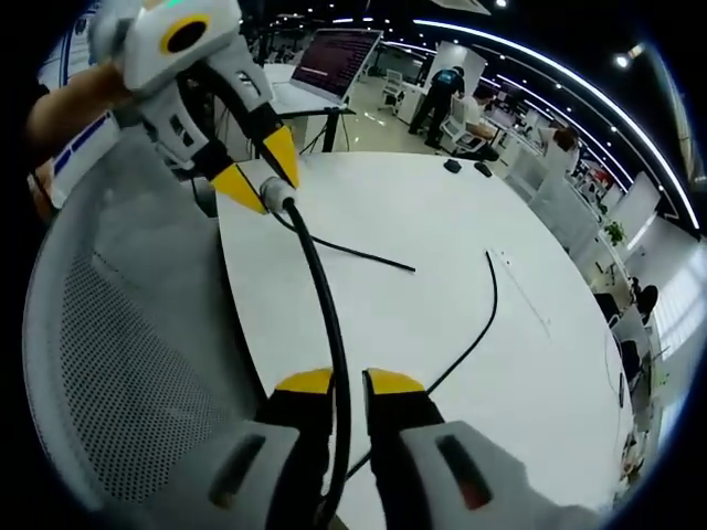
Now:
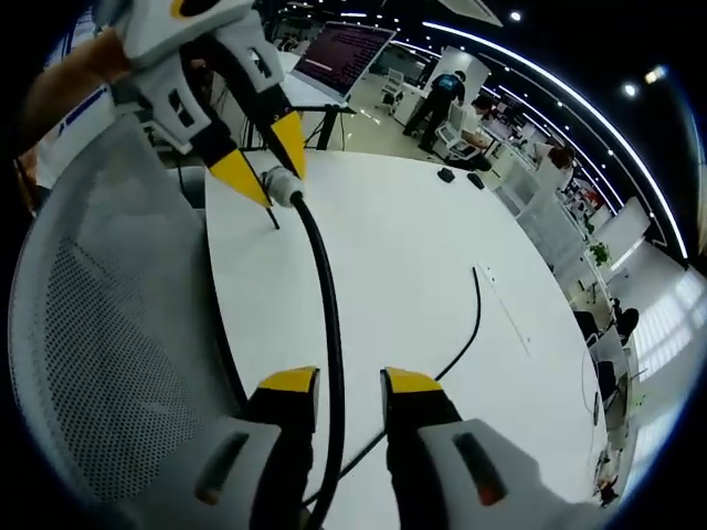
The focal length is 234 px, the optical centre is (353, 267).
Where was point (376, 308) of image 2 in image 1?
[391, 300]
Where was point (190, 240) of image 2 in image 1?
[205, 247]
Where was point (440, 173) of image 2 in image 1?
[446, 165]
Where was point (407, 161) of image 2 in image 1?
[411, 156]
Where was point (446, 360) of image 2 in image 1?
[465, 346]
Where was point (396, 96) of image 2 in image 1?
[397, 96]
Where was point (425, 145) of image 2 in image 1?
[432, 141]
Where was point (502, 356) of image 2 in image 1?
[523, 341]
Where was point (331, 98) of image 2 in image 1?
[330, 102]
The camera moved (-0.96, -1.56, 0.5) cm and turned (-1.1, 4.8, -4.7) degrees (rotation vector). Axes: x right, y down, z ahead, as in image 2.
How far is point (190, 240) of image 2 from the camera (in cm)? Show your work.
Match in image 1: (205, 247)
Lens distortion: too large to triangulate
Depth by eye ≈ 29.0 cm
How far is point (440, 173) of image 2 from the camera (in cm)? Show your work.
Match in image 1: (446, 165)
Lens distortion: too large to triangulate
Depth by eye ≈ 76.9 cm
